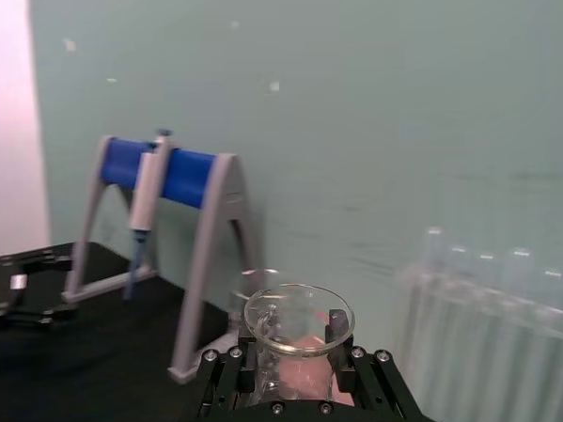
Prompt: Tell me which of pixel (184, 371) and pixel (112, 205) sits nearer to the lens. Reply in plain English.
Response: Of pixel (184, 371) and pixel (112, 205), the one in front from the camera's view is pixel (184, 371).

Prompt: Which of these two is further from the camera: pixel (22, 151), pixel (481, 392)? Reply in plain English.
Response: For pixel (22, 151) versus pixel (481, 392), the deeper object is pixel (22, 151).

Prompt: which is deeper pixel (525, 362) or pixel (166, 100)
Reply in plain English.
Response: Out of pixel (525, 362) and pixel (166, 100), the one further from the camera is pixel (166, 100).

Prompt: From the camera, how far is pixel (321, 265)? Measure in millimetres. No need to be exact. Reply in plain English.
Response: From the viewpoint of this photo, pixel (321, 265) is 484 millimetres away.

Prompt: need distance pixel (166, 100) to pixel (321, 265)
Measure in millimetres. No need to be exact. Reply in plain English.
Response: The Euclidean distance from pixel (166, 100) to pixel (321, 265) measures 392 millimetres.

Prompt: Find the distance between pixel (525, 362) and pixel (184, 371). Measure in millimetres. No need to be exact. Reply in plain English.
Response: From pixel (525, 362) to pixel (184, 371) it is 361 millimetres.

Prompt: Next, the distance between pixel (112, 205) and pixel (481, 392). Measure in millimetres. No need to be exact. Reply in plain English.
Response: From pixel (112, 205) to pixel (481, 392) it is 755 millimetres.

